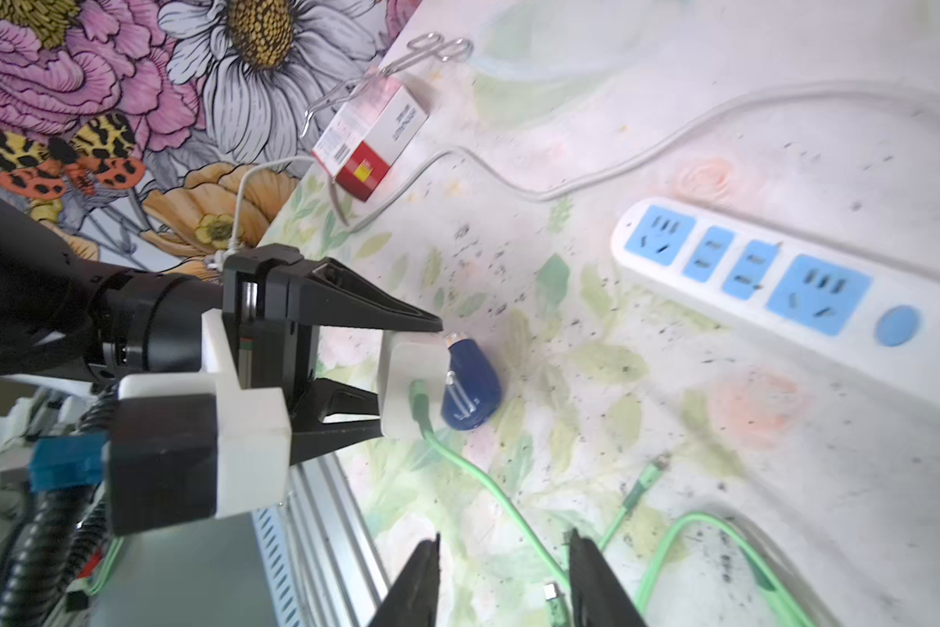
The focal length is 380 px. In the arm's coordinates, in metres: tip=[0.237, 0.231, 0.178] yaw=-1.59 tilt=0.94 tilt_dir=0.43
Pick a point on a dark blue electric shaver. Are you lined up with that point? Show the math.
Dark blue electric shaver: at (470, 389)
Going straight down, the gripper lands at: (646, 517)
Offset right in the image: about -0.114 m
Offset up in the image: about 0.081 m
Image right, in the arm's axes = (cos(yaw), sin(yaw)) = (cos(-1.59), sin(-1.59)) = (-0.019, -1.000)
Image up, in the arm's axes = (-sin(yaw), cos(yaw)) = (1.000, -0.019)
Move = offset right * image right + offset up * image up = -0.114 * (-0.019, -1.000) + 0.081 * (1.000, -0.019) = (0.083, 0.112) m
New position = tip + move = (0.237, 0.231) + (0.083, 0.112) = (0.320, 0.343) m
Distance to move = sqrt(0.083^2 + 0.112^2) = 0.139 m
Lined up (within 0.02 m)? 0.139 >= 0.02, so no
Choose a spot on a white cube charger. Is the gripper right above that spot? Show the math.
White cube charger: at (403, 380)
Going straight down, the gripper lands at: (646, 517)
Offset right in the image: about -0.096 m
Offset up in the image: about 0.065 m
Image right, in the arm's axes = (cos(yaw), sin(yaw)) = (cos(-1.59), sin(-1.59)) = (-0.019, -1.000)
Image up, in the arm's axes = (-sin(yaw), cos(yaw)) = (1.000, -0.019)
Move = offset right * image right + offset up * image up = -0.096 * (-0.019, -1.000) + 0.065 * (1.000, -0.019) = (0.067, 0.095) m
New position = tip + move = (0.237, 0.231) + (0.067, 0.095) = (0.304, 0.326) m
Distance to move = sqrt(0.067^2 + 0.095^2) = 0.116 m
Lined up (within 0.02 m)? 0.116 >= 0.02, so no
